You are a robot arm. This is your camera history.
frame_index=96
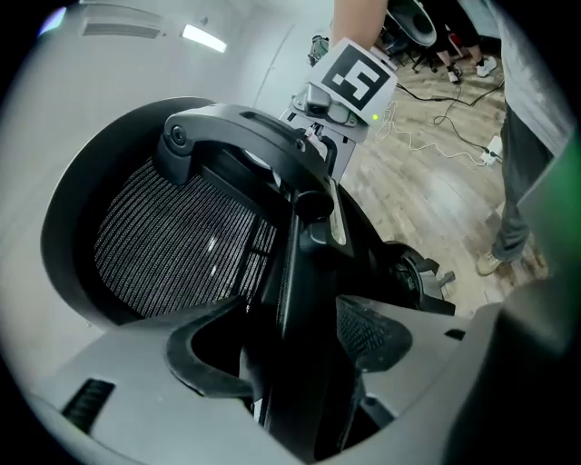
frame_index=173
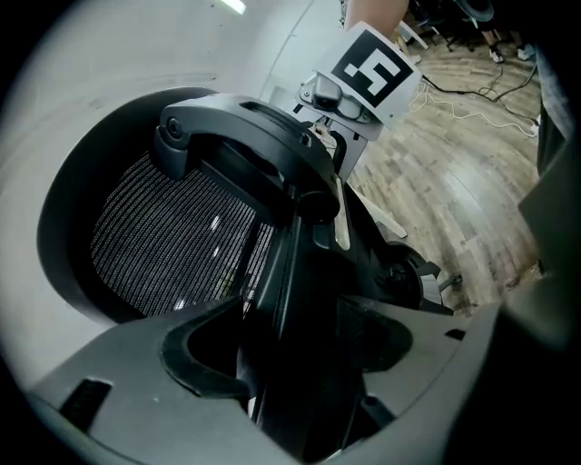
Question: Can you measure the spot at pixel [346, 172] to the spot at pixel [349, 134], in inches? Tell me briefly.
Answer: It's about 2.0 in.

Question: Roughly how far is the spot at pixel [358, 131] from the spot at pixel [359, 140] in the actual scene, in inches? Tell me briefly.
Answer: That's roughly 0.5 in.

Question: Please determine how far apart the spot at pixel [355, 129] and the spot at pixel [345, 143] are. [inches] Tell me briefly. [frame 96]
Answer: That's roughly 1.0 in.

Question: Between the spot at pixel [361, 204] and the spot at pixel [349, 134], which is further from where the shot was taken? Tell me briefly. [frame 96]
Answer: It's the spot at pixel [361, 204].

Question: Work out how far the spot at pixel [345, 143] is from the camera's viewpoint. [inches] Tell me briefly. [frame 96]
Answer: It's roughly 6.5 in from the lens.

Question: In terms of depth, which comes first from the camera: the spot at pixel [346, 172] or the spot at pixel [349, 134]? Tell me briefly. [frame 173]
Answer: The spot at pixel [349, 134].

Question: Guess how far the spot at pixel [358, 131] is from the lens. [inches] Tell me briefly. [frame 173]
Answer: Around 5.6 in.

